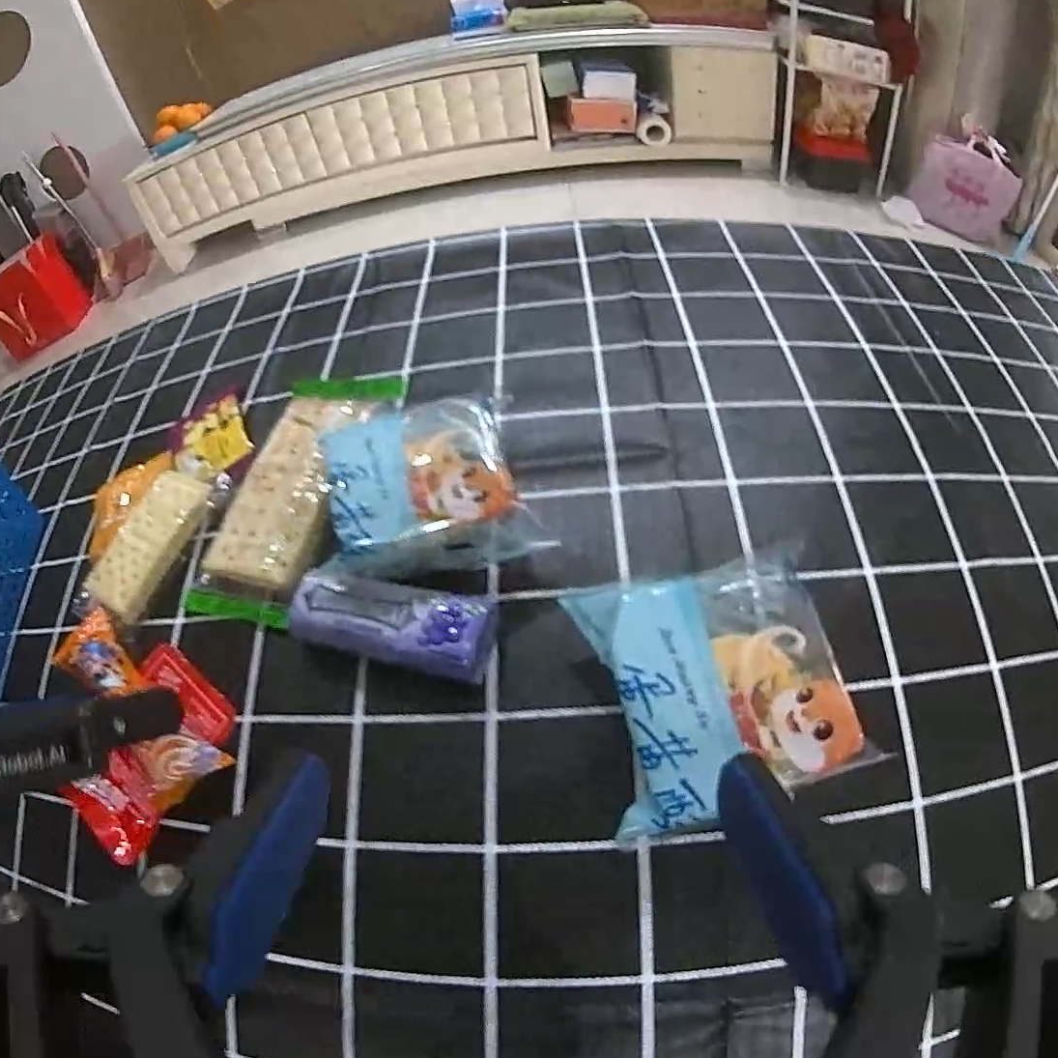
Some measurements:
Q: For grasp planning: is the width of the light blue packet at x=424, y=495 less than 4 cm?
A. No
B. Yes
A: A. No
Q: Is the purple box at x=441, y=634 too broad to fit between fingers with a 1 cm opening?
A. No
B. Yes
A: B. Yes
